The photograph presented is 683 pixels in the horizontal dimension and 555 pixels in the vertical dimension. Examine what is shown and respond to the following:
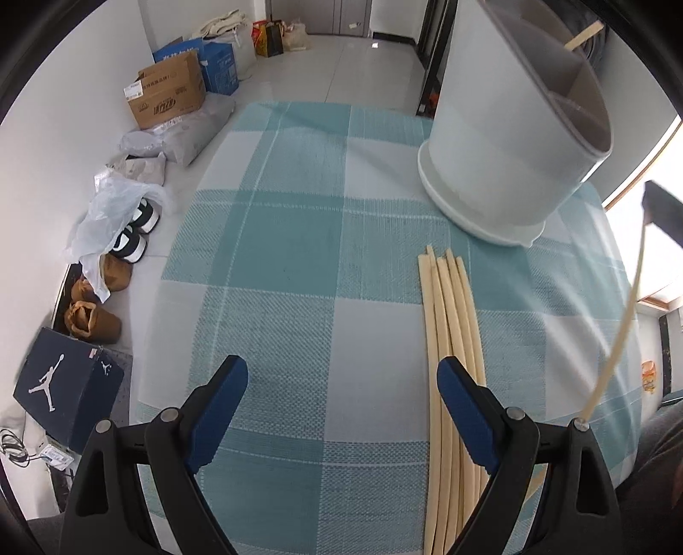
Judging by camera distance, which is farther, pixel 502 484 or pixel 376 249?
pixel 376 249

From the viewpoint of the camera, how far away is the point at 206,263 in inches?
5.53

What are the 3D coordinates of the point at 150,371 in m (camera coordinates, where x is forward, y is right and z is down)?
(0.113, -0.106, 0.044)

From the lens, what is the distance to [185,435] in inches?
2.31

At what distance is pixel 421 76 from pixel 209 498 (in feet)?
5.802

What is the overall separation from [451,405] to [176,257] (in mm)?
168

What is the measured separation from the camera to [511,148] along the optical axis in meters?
0.092

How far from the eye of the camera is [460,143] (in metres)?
0.118

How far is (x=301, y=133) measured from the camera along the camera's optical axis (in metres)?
0.189

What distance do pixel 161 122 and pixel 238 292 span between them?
3.234 ft

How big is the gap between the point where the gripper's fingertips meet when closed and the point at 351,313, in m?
0.025

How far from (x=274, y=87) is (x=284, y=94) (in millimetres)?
108

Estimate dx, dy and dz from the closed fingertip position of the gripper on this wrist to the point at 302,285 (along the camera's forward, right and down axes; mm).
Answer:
(10, -20, -38)

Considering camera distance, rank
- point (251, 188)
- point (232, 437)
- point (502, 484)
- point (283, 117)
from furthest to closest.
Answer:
point (283, 117) > point (251, 188) > point (232, 437) > point (502, 484)

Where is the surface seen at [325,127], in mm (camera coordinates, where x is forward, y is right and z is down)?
(194, -13, -141)

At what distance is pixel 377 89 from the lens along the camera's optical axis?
964mm

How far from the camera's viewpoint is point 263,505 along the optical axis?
0.094 meters

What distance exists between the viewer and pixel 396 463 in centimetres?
10.8

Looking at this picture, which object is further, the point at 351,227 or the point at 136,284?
the point at 136,284

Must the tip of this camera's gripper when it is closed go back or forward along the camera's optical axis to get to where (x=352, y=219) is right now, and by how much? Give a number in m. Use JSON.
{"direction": "forward", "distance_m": 0.028}

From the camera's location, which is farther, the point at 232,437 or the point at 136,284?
the point at 136,284

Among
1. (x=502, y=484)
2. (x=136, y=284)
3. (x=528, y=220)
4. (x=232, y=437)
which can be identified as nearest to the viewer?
(x=502, y=484)

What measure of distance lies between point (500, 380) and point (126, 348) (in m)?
0.746

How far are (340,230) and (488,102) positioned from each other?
112mm

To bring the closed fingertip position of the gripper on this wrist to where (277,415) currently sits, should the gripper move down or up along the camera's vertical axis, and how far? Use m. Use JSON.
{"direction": "down", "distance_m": 0.025}

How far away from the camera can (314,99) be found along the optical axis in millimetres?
891

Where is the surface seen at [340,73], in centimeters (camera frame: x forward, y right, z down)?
(102.1, 0.1, -113.2)
